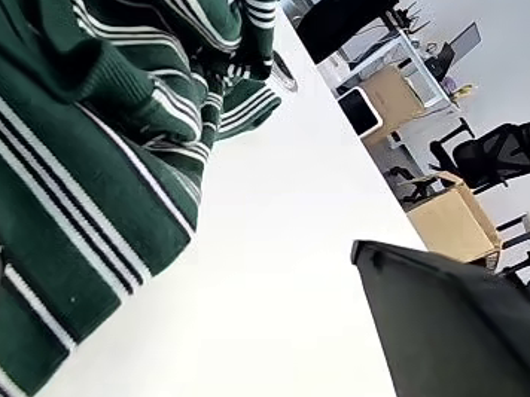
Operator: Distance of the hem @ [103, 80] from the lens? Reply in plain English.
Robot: Estimated at 12.7 cm.
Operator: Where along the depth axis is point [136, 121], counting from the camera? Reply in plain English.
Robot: 14.3 cm.
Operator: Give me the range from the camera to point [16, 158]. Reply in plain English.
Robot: Point [16, 158] sits about 10.4 cm away.
